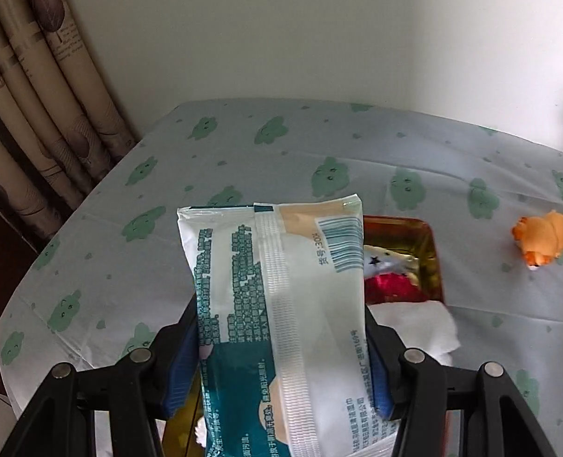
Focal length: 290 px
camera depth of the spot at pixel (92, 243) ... 32.0 centimeters.
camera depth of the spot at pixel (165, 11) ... 37.4 centimeters.
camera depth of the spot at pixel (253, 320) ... 9.9 centimeters.
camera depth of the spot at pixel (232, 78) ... 46.1 centimeters.
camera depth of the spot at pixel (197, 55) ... 44.1 centimeters.
